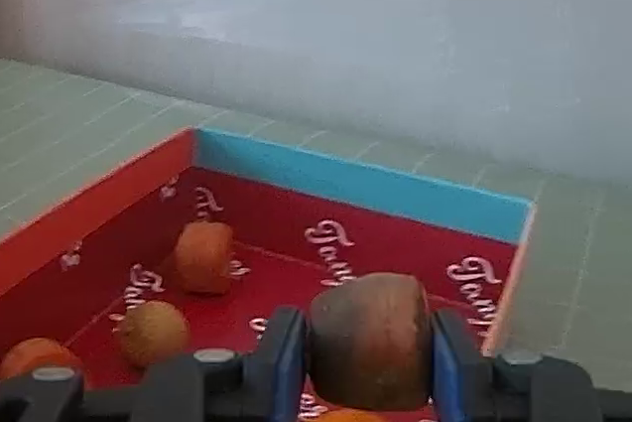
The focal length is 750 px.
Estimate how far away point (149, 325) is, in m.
0.271
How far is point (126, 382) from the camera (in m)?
0.269
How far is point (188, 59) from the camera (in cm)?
59.5
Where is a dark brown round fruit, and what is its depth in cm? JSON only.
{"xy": [370, 352], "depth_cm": 12.0}
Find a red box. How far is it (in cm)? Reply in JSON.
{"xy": [315, 222], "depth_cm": 35.1}
